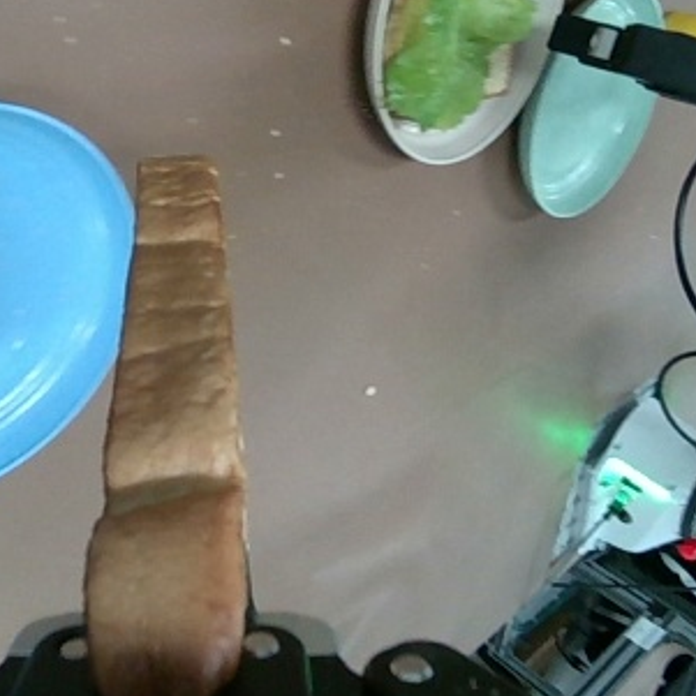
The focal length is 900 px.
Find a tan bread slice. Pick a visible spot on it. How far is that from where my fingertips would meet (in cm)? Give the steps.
Where the fingertips would meet: at (187, 575), depth ≈ 16.4 cm
Tan bread slice: at (167, 556), depth ≈ 11.2 cm
Forward = object depth − fingertip depth = 11.2 − 16.4 = -5.2 cm
Right of the fingertips ≈ 0.1 cm
Down from the fingertips ≈ -2.2 cm
Straight-line distance = √(forward² + right² + down²) = √((-5.2)² + 0.1² + (-2.2)²) = 5.6 cm
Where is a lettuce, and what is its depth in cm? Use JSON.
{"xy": [470, 8], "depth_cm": 55.7}
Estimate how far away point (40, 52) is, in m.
0.408
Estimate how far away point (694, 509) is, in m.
1.063
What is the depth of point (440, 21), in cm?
55.1
